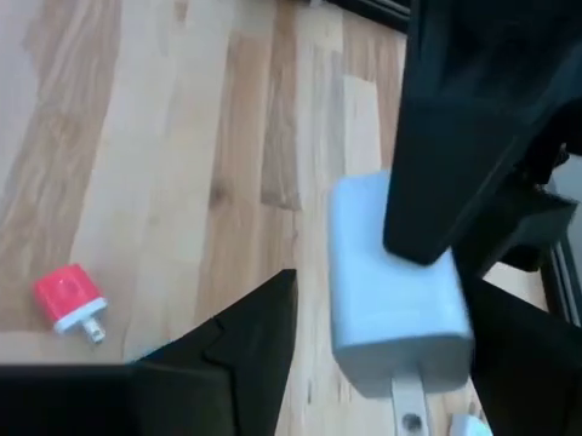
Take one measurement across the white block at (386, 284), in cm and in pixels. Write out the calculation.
Actual size ~ 3.0 cm
Opposite edges: (329, 289), (457, 278)
Size in the image = sqrt((457 - 329)**2 + (289 - 278)**2) = 128 px
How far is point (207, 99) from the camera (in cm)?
36.7
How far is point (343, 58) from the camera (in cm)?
46.8
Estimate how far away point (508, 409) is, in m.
0.077
